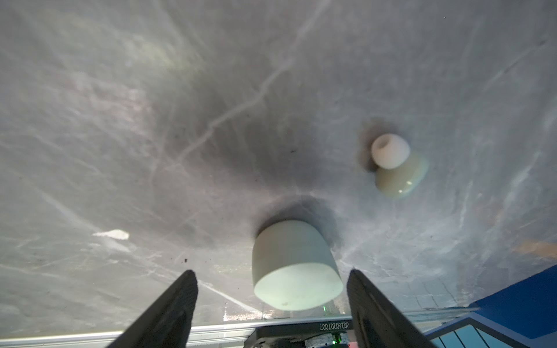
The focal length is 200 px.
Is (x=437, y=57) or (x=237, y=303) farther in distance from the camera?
(x=237, y=303)

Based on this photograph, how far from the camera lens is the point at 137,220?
0.085 metres

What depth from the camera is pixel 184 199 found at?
0.269 ft

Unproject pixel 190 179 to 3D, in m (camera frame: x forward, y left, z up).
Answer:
(0.076, 0.032, -0.004)

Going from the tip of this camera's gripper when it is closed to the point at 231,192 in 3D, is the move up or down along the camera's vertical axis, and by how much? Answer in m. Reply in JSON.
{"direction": "up", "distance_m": 0.040}

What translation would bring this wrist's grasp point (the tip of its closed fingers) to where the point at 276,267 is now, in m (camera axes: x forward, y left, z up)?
(-0.013, -0.003, 0.011)

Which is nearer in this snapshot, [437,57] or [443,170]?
[437,57]

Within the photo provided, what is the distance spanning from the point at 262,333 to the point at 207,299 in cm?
11.7

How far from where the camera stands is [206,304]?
0.497ft

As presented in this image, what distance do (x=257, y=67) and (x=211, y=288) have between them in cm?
13.9

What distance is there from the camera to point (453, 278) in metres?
0.210

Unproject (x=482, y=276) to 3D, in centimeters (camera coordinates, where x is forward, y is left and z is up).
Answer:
(22.3, -24.0, -11.6)

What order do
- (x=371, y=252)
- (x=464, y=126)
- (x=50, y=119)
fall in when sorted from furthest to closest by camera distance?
(x=371, y=252) → (x=464, y=126) → (x=50, y=119)

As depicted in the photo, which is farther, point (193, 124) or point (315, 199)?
point (315, 199)

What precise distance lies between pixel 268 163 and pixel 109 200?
0.064 meters

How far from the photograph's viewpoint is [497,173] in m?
0.105

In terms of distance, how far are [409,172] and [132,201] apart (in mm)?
108

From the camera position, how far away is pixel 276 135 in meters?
0.070

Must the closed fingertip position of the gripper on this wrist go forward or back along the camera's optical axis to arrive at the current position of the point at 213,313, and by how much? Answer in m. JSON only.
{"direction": "forward", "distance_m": 0.072}

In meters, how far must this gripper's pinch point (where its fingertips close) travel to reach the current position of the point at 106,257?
0.082

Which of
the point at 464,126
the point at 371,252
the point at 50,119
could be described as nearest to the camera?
the point at 50,119

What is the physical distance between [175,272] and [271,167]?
0.297 ft

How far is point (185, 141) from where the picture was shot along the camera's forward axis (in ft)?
0.217

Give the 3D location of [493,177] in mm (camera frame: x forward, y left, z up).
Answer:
(107, -122, -5)

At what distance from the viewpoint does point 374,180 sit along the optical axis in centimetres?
9.4

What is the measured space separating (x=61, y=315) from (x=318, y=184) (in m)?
0.184

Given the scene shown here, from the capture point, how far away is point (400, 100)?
0.227ft
